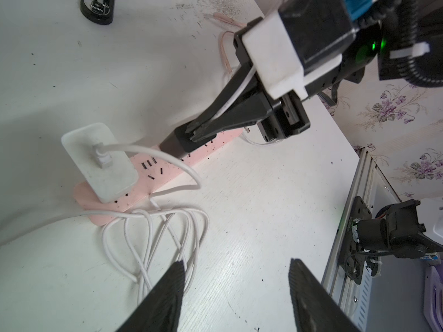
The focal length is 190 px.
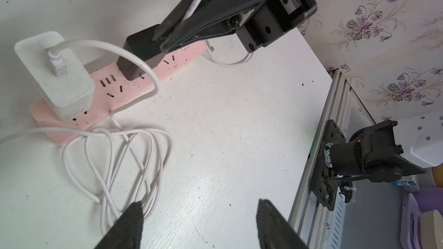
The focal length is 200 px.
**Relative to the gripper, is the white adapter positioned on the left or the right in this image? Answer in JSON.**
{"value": "left"}

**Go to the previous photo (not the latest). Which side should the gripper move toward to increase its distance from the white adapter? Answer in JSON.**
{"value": "right"}

